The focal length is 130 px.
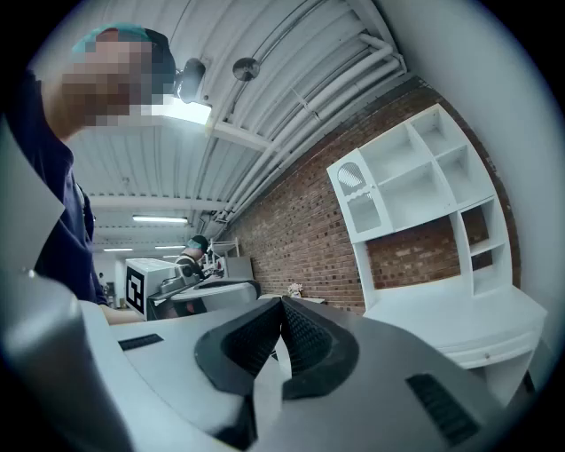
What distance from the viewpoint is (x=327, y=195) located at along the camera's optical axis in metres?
1.41

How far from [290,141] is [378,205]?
1210mm

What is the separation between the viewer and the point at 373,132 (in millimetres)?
992

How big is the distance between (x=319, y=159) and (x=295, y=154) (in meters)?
0.35

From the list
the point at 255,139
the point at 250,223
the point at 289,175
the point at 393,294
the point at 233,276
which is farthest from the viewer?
the point at 250,223

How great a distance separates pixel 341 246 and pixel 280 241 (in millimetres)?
955

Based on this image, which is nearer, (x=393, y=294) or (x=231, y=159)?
(x=393, y=294)

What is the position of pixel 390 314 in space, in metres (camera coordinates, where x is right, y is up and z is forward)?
(0.678, -0.552, 0.605)

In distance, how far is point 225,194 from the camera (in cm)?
288.2

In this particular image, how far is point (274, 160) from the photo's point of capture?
1681 mm

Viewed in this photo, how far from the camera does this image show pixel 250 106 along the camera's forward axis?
121.2 centimetres

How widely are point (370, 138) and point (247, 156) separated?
5.664 ft

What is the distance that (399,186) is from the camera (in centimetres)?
81.7

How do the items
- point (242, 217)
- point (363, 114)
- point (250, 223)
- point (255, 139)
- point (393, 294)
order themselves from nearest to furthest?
1. point (393, 294)
2. point (363, 114)
3. point (255, 139)
4. point (250, 223)
5. point (242, 217)

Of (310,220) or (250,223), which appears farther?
(250,223)

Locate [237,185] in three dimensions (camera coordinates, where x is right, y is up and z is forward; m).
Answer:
(-0.944, 0.855, 2.665)

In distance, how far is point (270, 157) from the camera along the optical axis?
177.8cm

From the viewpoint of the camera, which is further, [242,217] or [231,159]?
[242,217]

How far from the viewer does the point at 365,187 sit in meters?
0.81

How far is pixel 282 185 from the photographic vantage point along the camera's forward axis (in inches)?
79.11

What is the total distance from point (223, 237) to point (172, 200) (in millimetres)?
2077

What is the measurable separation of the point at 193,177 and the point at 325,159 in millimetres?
2193

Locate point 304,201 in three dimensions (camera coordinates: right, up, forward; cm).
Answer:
(28.0, 31.5, 166.6)
